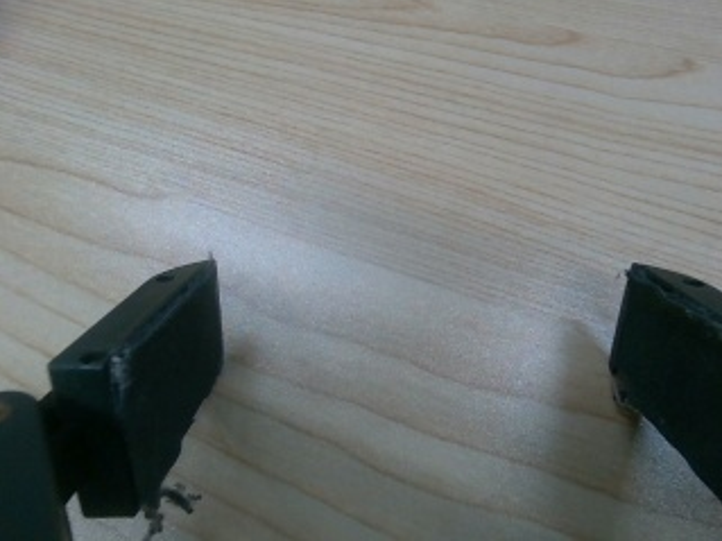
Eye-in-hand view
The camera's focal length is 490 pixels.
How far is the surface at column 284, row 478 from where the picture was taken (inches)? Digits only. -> 3.6
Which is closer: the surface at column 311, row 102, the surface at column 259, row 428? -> surface at column 259, row 428
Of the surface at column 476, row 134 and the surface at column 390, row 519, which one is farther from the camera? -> surface at column 476, row 134
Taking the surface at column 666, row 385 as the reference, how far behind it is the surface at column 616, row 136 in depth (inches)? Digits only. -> 2.1
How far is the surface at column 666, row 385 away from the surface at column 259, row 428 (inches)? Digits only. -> 2.8
